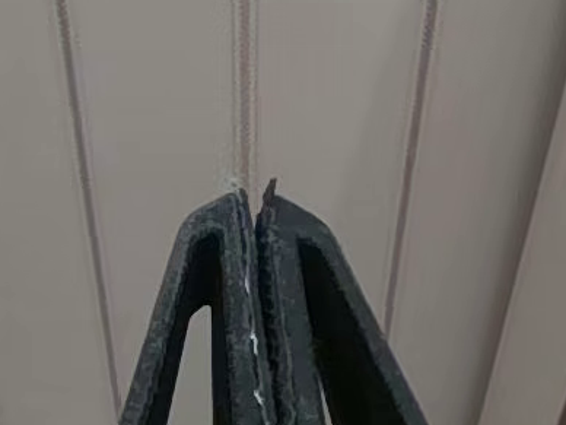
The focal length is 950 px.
Q: From the camera, how far is the spot at (92,170)? A rough figure will do. Reply in plain English.
A: Looking through the camera, the spot at (92,170) is about 664 mm away.
Q: distance from camera to the spot at (415,322)? A rough figure will do. Reply in plain English.
A: The camera sees the spot at (415,322) at a depth of 767 mm.
Q: Where along the depth axis is the spot at (560,327), counting from the camera? A rough figure will do. Reply in plain English.
A: Measured from the camera, the spot at (560,327) is 614 mm away.
